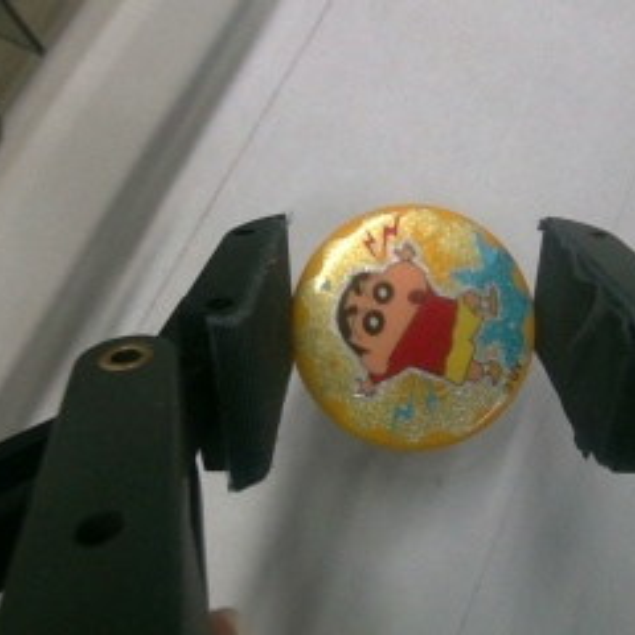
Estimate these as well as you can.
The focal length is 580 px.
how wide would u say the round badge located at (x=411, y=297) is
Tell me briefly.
Looks like 39 millimetres.
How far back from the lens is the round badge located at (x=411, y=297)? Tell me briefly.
Estimated at 93 millimetres.
